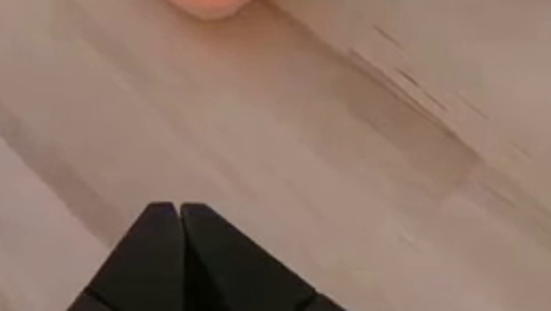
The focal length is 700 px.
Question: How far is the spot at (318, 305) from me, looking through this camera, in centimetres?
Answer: Its depth is about 7.5 cm.

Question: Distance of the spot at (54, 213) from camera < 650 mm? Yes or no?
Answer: yes

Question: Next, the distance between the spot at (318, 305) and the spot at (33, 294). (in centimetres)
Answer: They're about 23.8 cm apart.

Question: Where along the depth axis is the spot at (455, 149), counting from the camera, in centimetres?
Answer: Roughly 32.1 cm from the viewpoint.

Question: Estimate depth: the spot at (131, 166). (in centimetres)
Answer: 30.7 cm or so.

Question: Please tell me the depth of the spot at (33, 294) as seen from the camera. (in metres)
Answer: 0.284 m from the camera.

